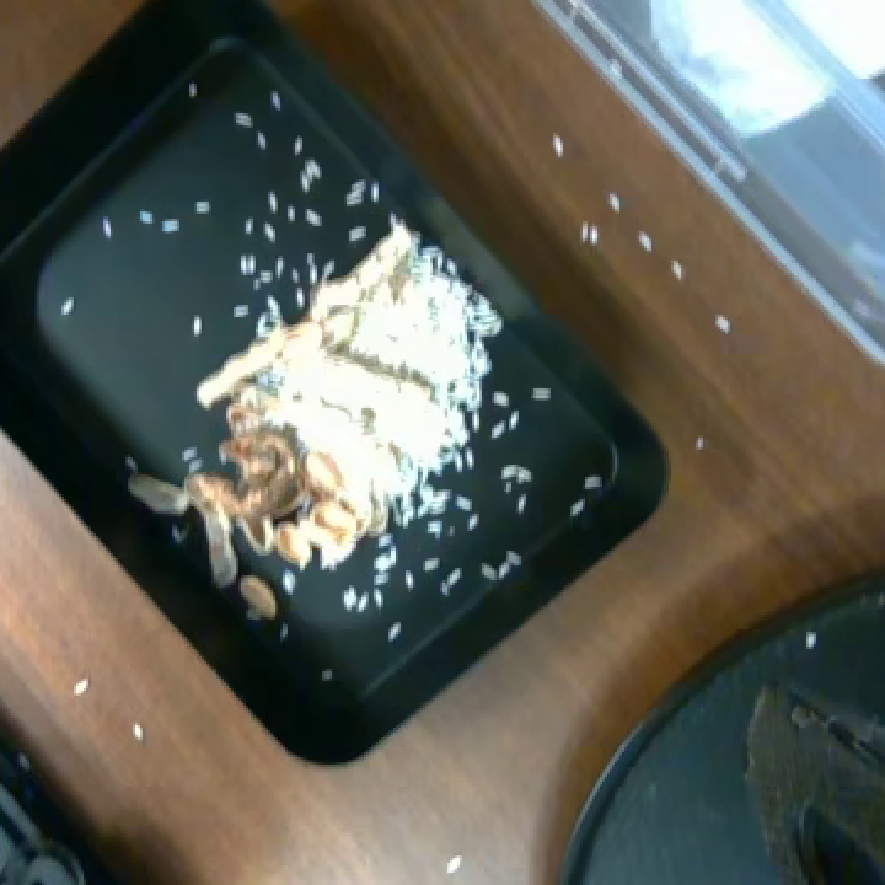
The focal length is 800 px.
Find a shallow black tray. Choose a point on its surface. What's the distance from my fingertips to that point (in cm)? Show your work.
Where the fingertips would meet: at (359, 726), depth ≈ 9.5 cm
Shallow black tray: at (52, 306), depth ≈ 34.8 cm
Ahead = object depth − fingertip depth = 34.8 − 9.5 = 25.3 cm
Right of the fingertips ≈ -13.7 cm
Down from the fingertips ≈ -9.4 cm
Distance = √(ahead² + right² + down²) = √(25.3² + (-13.7)² + (-9.4)²) = 30.3 cm
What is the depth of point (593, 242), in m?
0.327
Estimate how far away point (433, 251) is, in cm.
33.1
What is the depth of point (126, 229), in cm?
34.4
